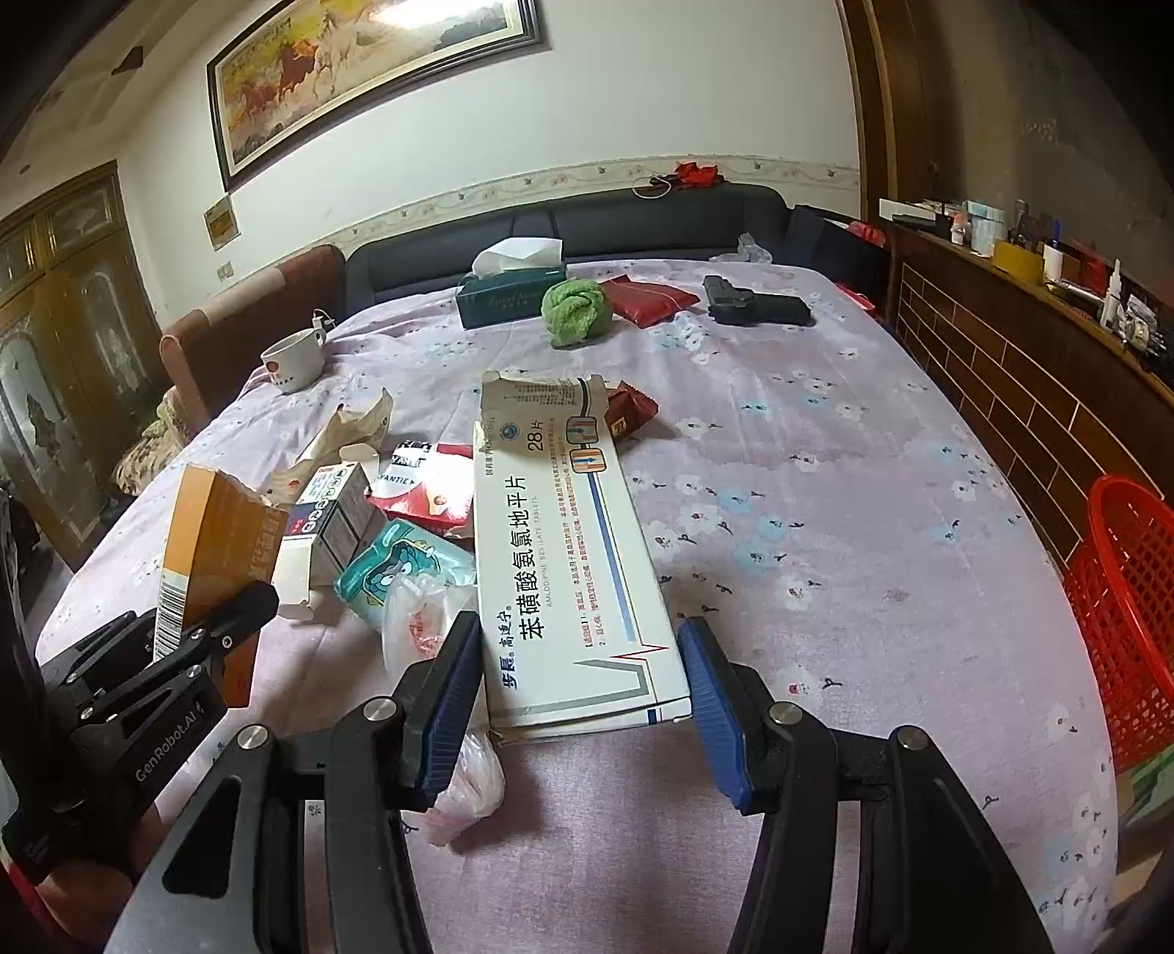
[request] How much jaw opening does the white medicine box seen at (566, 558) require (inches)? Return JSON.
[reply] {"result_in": 1.9}
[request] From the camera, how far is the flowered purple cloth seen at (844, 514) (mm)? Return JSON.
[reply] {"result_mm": 216}
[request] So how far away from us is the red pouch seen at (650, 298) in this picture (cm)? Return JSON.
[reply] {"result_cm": 47.8}
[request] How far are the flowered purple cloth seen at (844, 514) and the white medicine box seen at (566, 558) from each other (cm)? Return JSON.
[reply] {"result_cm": 17.4}
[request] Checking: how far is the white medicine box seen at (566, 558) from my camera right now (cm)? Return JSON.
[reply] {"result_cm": 12.6}
